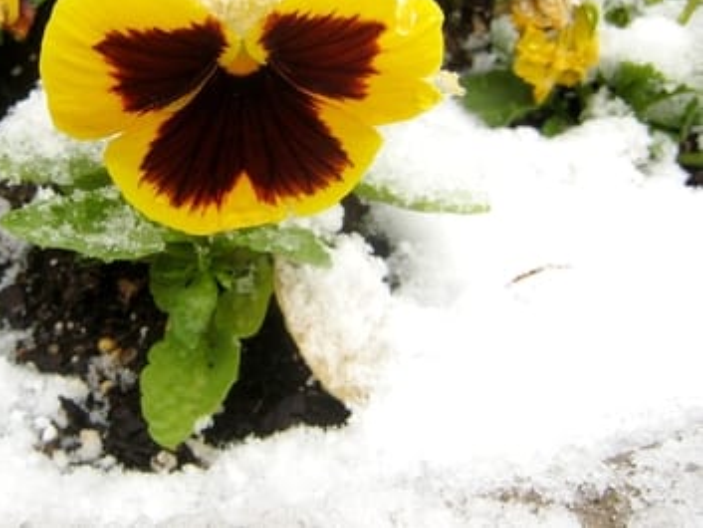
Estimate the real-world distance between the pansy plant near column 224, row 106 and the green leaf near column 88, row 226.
46 mm
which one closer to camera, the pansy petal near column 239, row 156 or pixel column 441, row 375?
The pansy petal near column 239, row 156
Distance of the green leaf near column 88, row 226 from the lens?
314 mm
